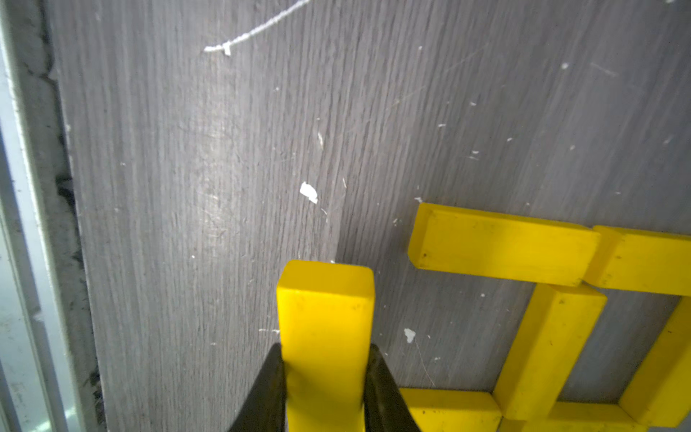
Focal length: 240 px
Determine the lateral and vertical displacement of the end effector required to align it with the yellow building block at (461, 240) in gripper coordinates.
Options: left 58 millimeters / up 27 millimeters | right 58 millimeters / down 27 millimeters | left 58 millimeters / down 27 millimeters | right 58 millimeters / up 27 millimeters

right 58 millimeters / up 27 millimeters

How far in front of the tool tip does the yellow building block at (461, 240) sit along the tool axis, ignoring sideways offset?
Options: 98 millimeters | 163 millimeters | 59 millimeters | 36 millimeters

36 millimeters

